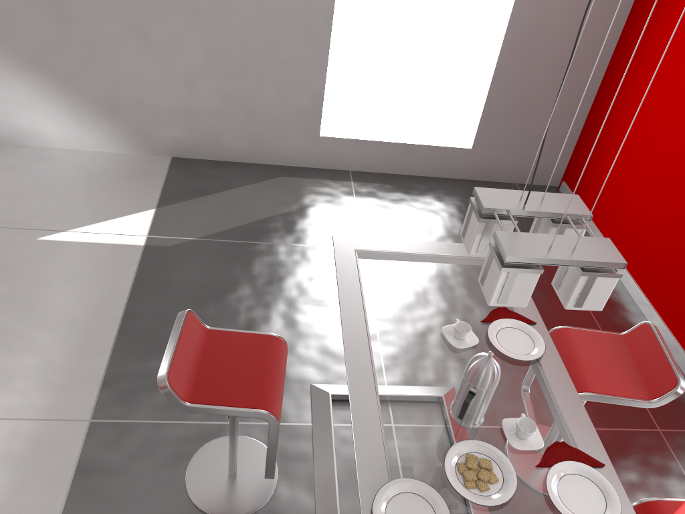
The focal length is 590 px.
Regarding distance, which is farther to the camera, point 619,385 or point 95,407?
point 95,407

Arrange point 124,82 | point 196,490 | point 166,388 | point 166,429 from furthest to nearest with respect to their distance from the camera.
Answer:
point 124,82 → point 166,429 → point 196,490 → point 166,388

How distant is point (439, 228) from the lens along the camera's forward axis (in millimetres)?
4560

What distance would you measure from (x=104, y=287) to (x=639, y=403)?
292 centimetres

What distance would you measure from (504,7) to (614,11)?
0.81 metres

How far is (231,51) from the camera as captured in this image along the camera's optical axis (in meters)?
4.40

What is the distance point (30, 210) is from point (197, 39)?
169 centimetres

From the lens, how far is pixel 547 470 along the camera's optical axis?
5.83 ft

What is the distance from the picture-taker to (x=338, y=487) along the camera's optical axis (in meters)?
2.74

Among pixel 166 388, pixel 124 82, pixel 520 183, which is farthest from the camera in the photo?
pixel 520 183

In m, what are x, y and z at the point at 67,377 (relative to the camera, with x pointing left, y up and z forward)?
(1.41, -0.61, 3.03)

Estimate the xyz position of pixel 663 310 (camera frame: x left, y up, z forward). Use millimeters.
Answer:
(-2100, -352, 3876)

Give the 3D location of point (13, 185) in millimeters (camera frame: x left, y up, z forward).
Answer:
(2375, 515, 4285)

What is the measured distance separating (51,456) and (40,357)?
63cm

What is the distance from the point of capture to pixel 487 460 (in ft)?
5.78

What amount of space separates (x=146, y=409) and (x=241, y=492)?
66cm

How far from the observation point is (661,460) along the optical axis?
3.10 m

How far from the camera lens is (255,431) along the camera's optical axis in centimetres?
292

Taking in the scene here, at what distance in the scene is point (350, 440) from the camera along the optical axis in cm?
295

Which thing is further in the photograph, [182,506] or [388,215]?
[388,215]

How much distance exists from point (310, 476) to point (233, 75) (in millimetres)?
3041

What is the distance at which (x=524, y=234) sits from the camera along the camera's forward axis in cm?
143
